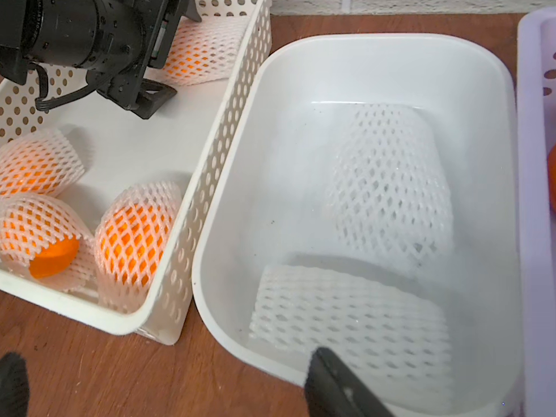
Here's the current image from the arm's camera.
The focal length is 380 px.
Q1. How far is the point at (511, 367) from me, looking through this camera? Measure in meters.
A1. 0.207

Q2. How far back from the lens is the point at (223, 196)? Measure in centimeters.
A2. 25.8

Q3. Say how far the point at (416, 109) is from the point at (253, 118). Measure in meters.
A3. 0.144

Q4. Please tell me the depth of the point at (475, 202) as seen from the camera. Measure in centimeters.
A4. 30.5

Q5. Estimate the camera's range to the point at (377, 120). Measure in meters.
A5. 0.333

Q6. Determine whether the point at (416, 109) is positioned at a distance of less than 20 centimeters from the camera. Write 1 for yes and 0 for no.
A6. 0

